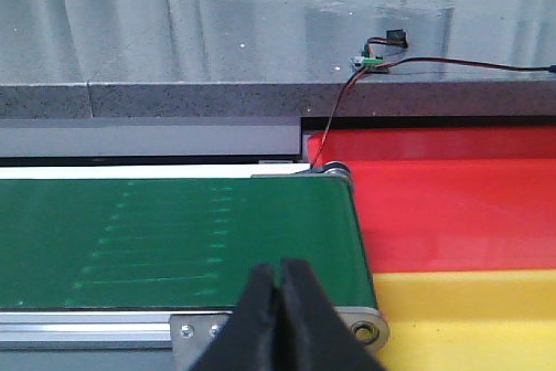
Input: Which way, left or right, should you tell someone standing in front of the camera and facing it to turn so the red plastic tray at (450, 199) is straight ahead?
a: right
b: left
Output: b
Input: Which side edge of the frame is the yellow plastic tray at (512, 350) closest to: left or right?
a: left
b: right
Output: b
